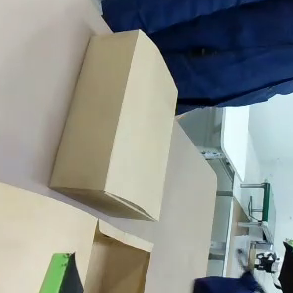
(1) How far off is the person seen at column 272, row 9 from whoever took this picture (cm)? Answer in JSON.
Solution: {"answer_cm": 61.7}
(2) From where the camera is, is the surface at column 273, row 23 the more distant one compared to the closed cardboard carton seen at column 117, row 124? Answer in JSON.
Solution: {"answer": true}
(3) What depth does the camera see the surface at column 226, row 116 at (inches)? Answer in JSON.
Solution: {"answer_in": 60.9}
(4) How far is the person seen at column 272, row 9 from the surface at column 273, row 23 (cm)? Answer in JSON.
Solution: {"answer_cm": 2.7}
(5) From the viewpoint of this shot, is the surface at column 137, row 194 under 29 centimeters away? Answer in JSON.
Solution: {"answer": false}
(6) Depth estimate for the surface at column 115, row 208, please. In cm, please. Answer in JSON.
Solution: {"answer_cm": 51.8}
